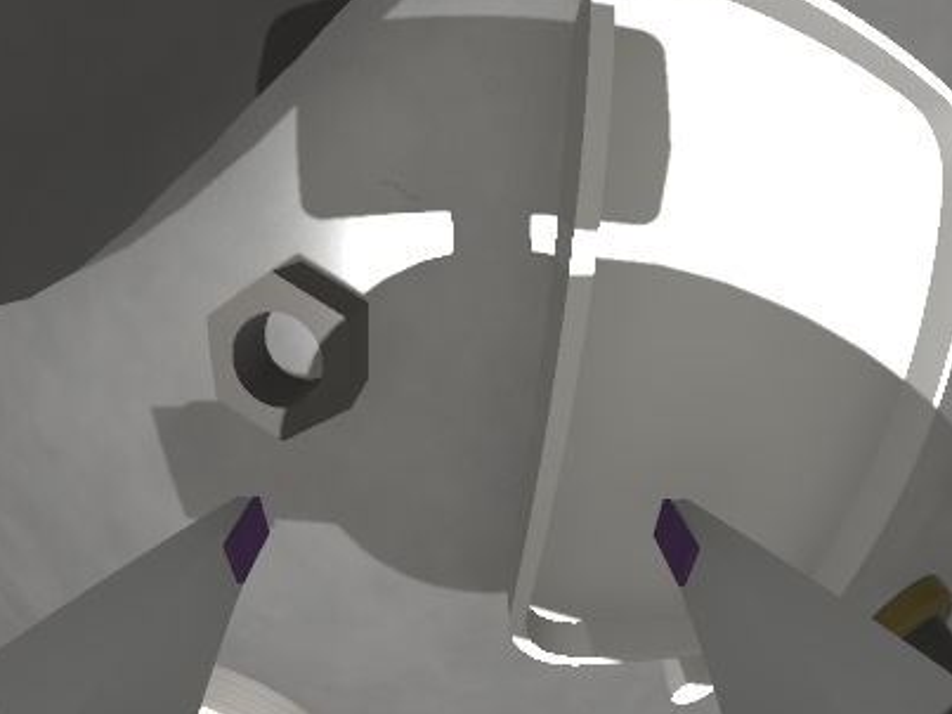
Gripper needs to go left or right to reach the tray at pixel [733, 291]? right
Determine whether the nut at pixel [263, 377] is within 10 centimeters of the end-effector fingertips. yep
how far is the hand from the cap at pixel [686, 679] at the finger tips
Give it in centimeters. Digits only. 10.8
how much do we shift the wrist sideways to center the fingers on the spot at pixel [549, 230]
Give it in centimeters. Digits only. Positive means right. 1.9
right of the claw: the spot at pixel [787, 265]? yep
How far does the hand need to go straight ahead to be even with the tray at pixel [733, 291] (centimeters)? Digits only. 0.7
